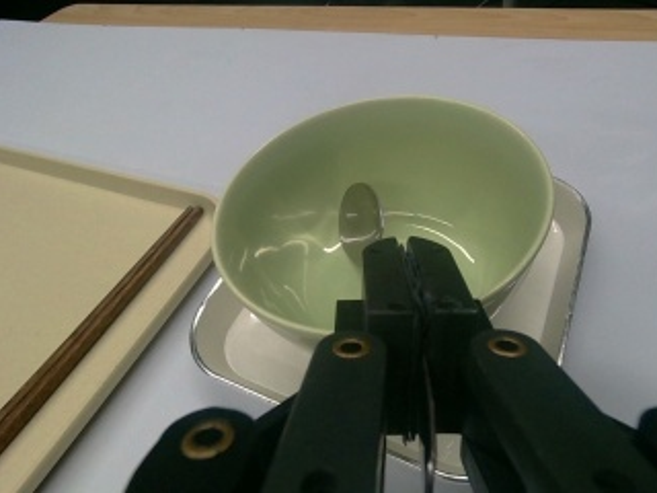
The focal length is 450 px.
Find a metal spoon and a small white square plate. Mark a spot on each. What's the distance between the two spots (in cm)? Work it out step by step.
Metal spoon: at (358, 214), depth ≈ 20.2 cm
Small white square plate: at (239, 356), depth ≈ 20.4 cm
Gap across the image ≈ 8.4 cm
Depth gap = 20.4 - 20.2 = 0.2 cm
Straight-line distance = √(gap across the image² + depth gap²) = √(8.4² + 0.2²) = 8.4 cm
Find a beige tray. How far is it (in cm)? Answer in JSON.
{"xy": [1, 255], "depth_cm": 27.4}
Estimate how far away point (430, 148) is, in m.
0.205
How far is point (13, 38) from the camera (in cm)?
53.7
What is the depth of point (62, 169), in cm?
31.2
